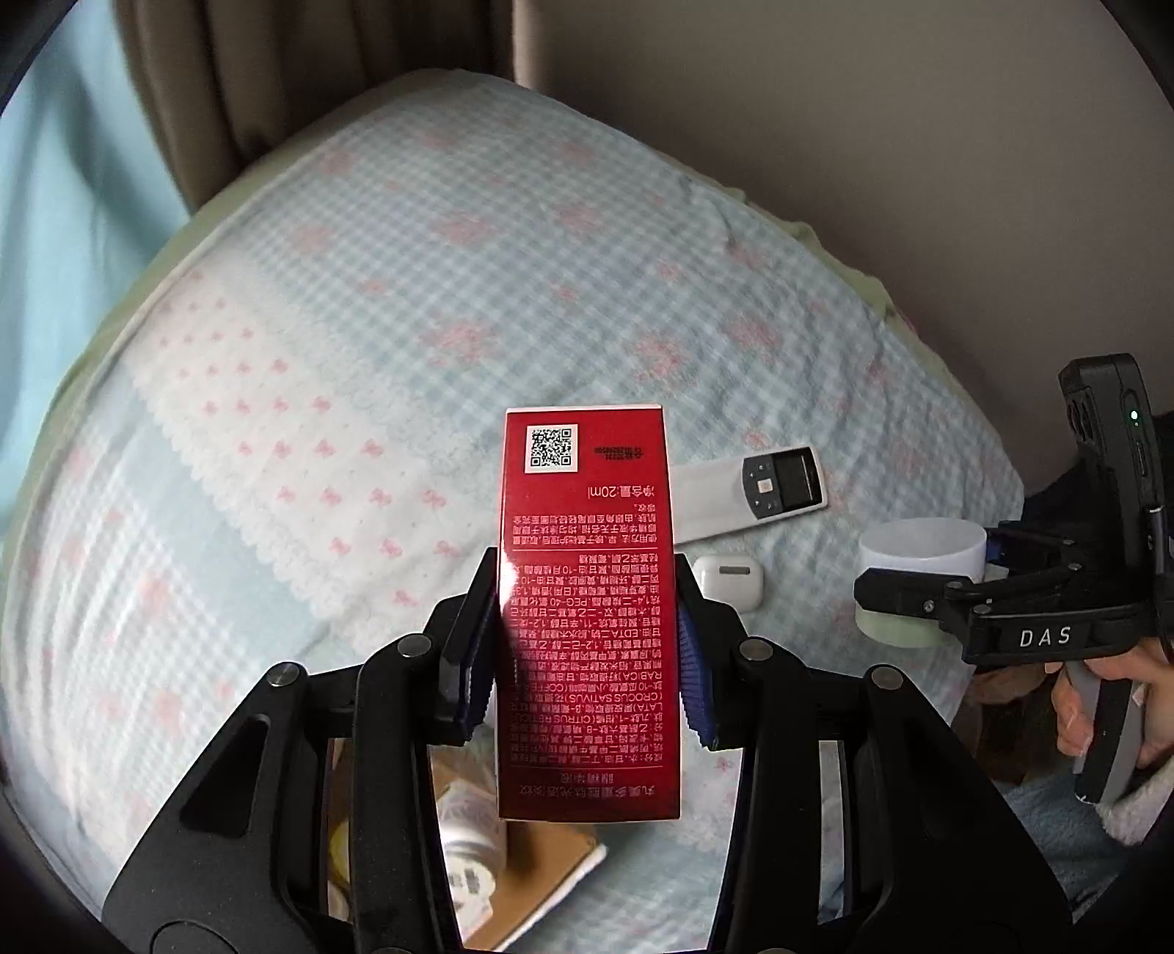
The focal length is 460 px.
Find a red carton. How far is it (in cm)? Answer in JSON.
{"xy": [588, 733], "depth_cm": 8.6}
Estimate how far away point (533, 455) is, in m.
0.104
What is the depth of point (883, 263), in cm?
50.4
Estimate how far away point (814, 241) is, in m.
0.452
